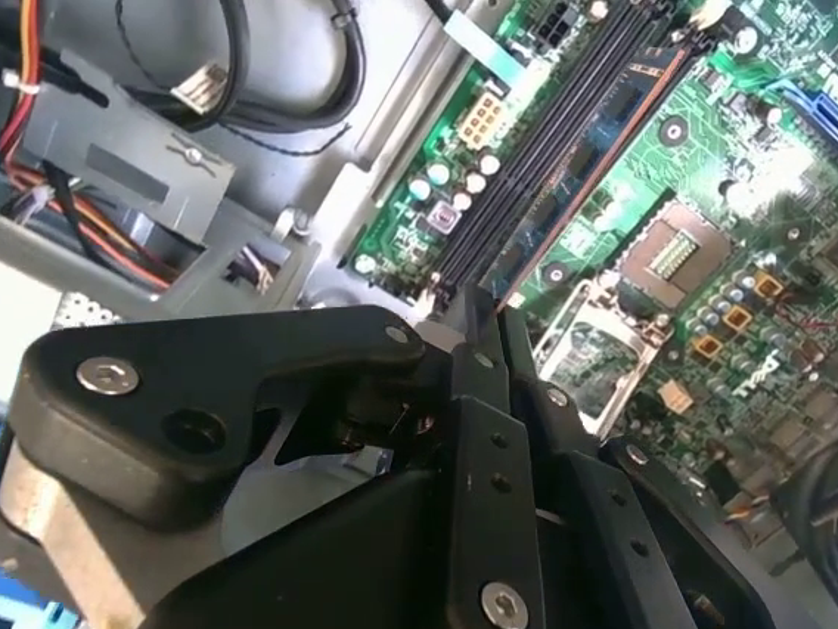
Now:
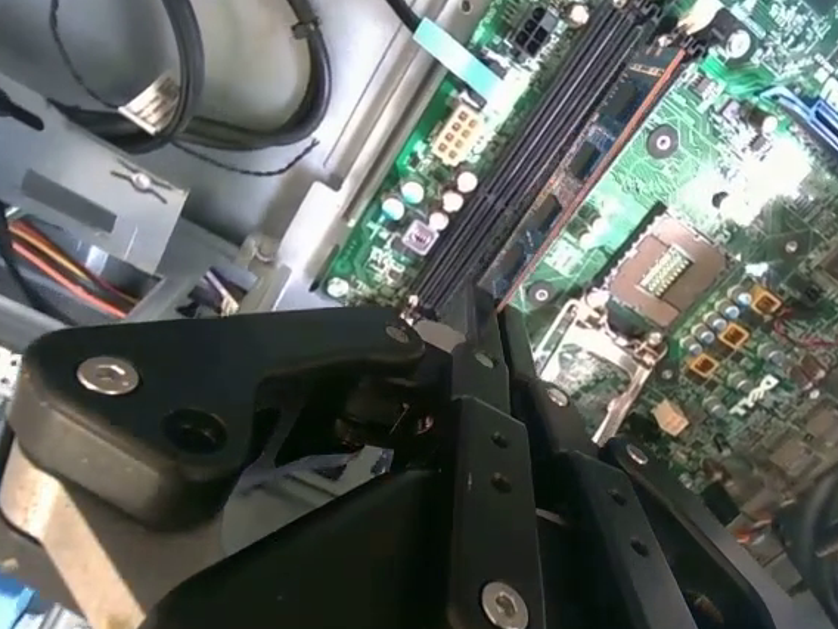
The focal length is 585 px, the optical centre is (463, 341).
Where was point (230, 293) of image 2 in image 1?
[266, 267]
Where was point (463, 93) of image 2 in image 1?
[489, 82]
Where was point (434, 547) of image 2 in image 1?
on the gripper
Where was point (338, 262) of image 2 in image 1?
[366, 240]
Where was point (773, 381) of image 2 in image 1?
[775, 364]
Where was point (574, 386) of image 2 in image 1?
[585, 364]
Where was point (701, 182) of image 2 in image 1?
[709, 170]
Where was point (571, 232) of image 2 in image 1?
[586, 215]
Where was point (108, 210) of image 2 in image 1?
[162, 182]
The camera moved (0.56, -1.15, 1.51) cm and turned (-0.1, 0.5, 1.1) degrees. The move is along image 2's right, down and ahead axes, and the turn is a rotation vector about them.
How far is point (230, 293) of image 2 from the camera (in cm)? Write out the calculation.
In image 1: (266, 267)
Lens distortion: small
Without the rotation = (266, 267) rotated by (0.1, -0.5, -1.1) degrees = (259, 270)
Disparity in x = 259 - 230 = 29 px
Pixels from centre = 259 - 463 = -204 px
Depth = (focal length * move right - pixels from centre * move ahead) / disparity = (585 * 0.56 - (-204) * 1.51) / 29 = (327.6 - (-308.04)) / 29 = 635.64 / 29 = 21.9 cm
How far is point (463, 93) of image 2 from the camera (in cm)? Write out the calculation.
In image 1: (489, 82)
Lens distortion: small
Without the rotation = (489, 82) rotated by (0.1, -0.5, -1.1) degrees = (479, 80)
Disparity in x = 479 - 463 = 16 px
Pixels from centre = 479 - 463 = 16 px
Depth = (focal length * move right - pixels from centre * move ahead) / disparity = (585 * 0.56 - 16 * 1.51) / 16 = (327.6 - 24.16) / 16 = 303.44 / 16 = 19.0 cm
